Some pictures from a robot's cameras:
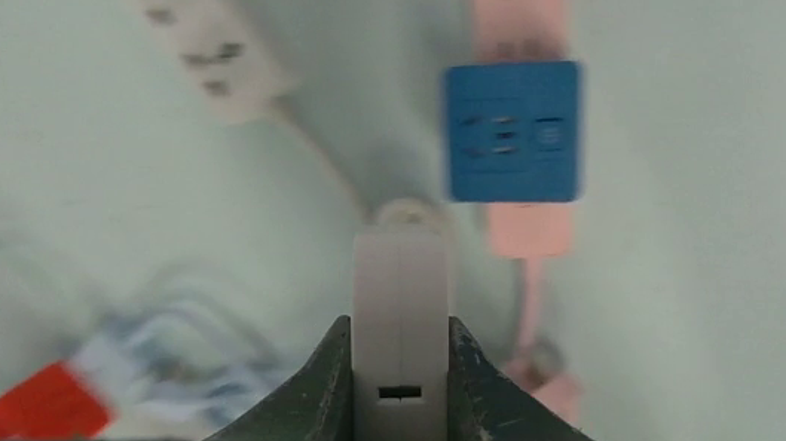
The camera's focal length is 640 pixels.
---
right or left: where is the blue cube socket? Right
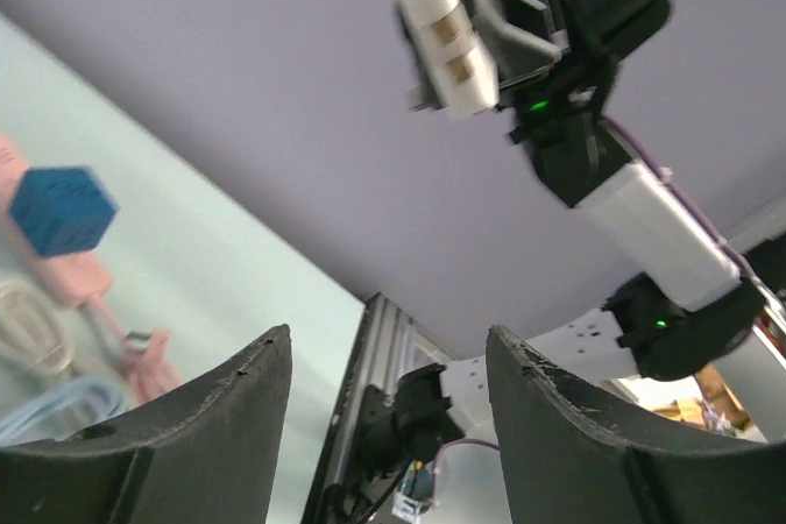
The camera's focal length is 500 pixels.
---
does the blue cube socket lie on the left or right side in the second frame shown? Left
